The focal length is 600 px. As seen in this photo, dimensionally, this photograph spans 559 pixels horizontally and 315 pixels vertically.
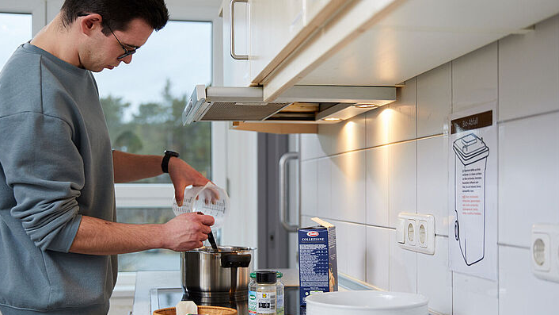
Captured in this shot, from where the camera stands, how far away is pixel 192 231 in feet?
4.63

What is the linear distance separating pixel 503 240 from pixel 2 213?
1063mm

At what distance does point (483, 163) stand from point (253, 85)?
0.62 m

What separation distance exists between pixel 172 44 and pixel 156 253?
1171 millimetres

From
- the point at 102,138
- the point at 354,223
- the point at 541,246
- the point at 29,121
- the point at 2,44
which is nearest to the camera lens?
the point at 541,246

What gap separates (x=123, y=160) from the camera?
6.24 ft

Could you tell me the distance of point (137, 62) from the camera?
3323 millimetres

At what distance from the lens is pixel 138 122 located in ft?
10.8

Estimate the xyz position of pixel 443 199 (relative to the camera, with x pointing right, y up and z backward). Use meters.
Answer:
(0.35, -0.09, -1.25)

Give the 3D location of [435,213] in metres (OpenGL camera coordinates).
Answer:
(0.34, -0.12, -1.29)

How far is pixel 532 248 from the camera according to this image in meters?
0.94

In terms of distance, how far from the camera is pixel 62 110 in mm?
1324

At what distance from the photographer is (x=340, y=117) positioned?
72.7 inches

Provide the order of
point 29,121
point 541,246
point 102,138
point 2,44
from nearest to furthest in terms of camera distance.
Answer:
point 541,246 < point 29,121 < point 102,138 < point 2,44

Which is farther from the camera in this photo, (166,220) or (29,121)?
(166,220)

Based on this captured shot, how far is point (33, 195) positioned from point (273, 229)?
89.0 inches

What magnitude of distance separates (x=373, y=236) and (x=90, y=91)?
2.78 feet

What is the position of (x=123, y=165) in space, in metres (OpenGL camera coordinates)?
(-0.50, -0.03, -1.90)

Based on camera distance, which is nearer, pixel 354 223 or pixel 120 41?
pixel 120 41

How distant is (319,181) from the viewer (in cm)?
223

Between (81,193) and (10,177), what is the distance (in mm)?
186

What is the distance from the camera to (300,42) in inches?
39.8

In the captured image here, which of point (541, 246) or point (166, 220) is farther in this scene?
point (166, 220)
